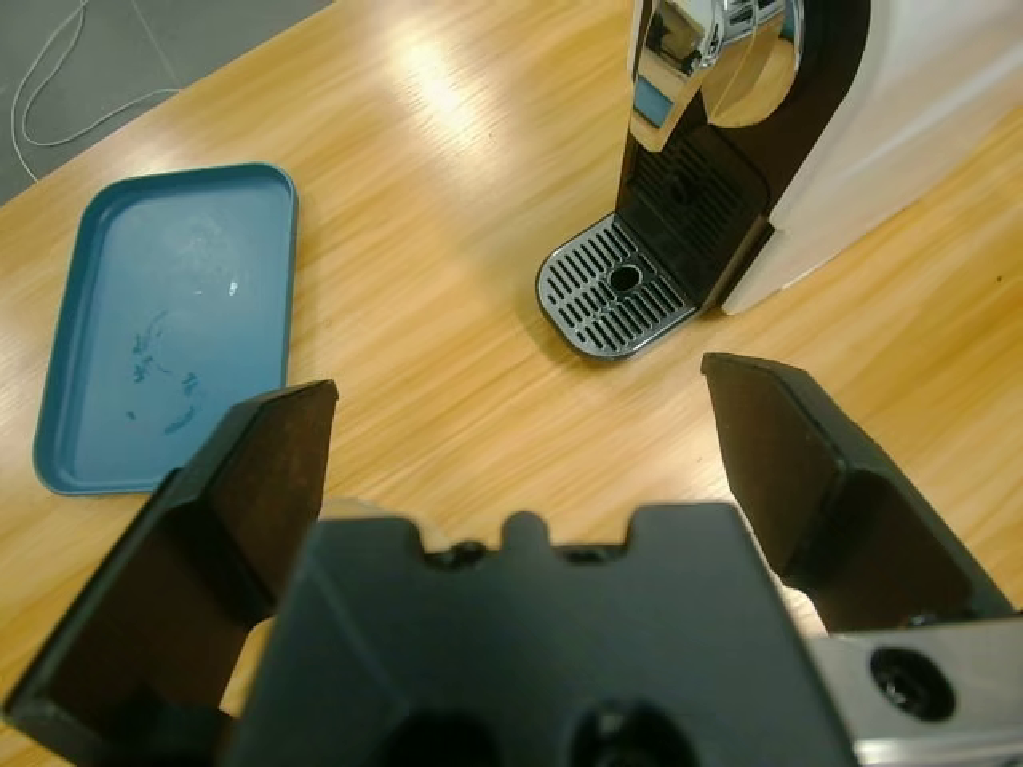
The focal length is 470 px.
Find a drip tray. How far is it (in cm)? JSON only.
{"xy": [605, 294], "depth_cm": 29.0}
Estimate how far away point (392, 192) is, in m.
0.349
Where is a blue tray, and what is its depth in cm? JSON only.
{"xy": [176, 310], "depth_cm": 33.7}
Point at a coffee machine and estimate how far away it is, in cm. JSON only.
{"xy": [793, 120], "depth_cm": 16.1}
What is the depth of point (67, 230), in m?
0.363
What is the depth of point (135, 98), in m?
1.392
